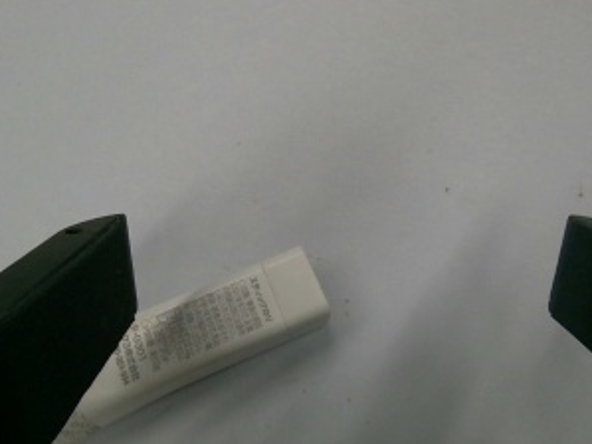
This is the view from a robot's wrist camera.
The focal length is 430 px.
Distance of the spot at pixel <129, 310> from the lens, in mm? 106
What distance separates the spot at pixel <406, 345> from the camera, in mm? 123
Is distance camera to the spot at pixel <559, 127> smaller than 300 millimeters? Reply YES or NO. YES
